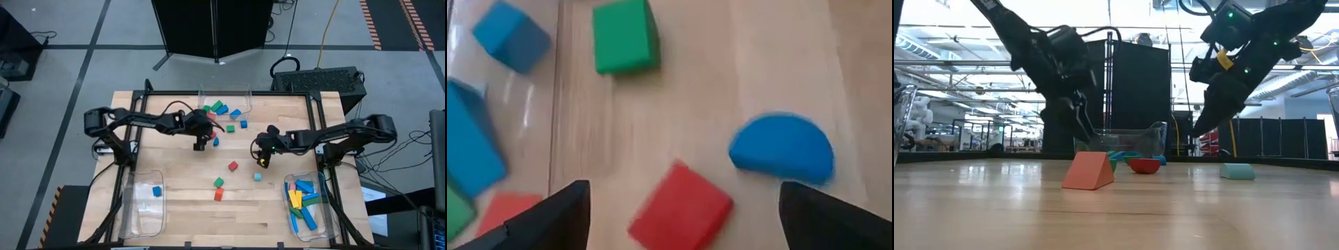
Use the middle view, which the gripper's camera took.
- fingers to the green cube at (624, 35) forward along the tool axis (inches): 3.4
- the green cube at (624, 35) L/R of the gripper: left
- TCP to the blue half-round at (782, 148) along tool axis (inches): 0.9
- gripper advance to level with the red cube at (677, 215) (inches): 1.1
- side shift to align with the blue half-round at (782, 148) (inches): 1.4 right
